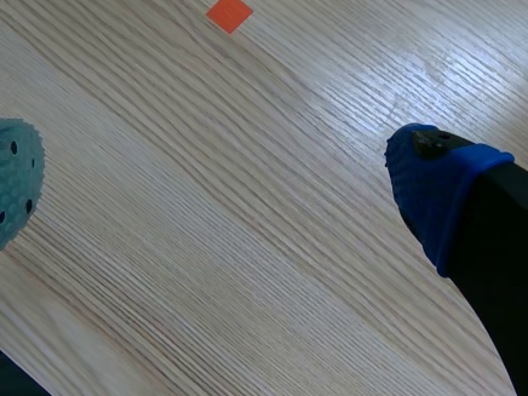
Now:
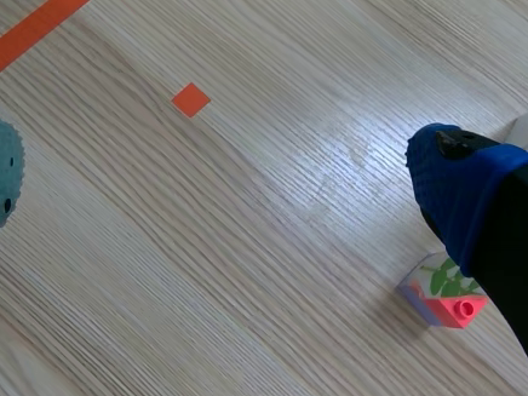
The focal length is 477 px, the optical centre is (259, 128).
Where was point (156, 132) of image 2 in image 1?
[191, 53]
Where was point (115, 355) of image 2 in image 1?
[162, 311]
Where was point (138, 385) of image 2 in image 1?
[190, 344]
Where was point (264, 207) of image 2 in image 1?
[325, 136]
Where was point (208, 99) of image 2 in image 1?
[251, 11]
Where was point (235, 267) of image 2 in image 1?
[294, 207]
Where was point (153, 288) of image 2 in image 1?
[199, 235]
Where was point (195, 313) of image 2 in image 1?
[250, 261]
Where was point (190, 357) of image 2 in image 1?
[248, 312]
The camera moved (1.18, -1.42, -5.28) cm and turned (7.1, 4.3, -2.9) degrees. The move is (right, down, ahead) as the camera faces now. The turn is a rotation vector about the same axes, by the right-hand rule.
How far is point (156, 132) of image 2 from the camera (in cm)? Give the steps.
Match in image 1: (191, 53)
Lens distortion: small
Without the rotation = (191, 53) rotated by (-7.1, -4.3, 2.9) degrees = (157, 108)
Parallax in y = 108 - 132 = -24 px
Pixels from centre = 108 - 128 = -20 px
Depth = (focal length · move down - pixels from centre · move ahead) / parallax = (477 · (-1.42) - (-20) · (-5.28)) / (-24) = (-677.34 - 105.6) / (-24) = -782.94 / (-24) = 32.6 cm
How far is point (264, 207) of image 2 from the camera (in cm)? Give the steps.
Match in image 1: (325, 136)
Lens distortion: small
Without the rotation = (325, 136) rotated by (-7.1, -4.3, 2.9) degrees = (287, 198)
Parallax in x = 287 - 264 = 23 px
Pixels from centre = 287 - 259 = 28 px
Depth = (focal length · move right - pixels from centre · move ahead) / parallax = (477 · 1.18 - 28 · (-5.28)) / 23 = (562.86 - (-147.84)) / 23 = 710.7 / 23 = 30.9 cm
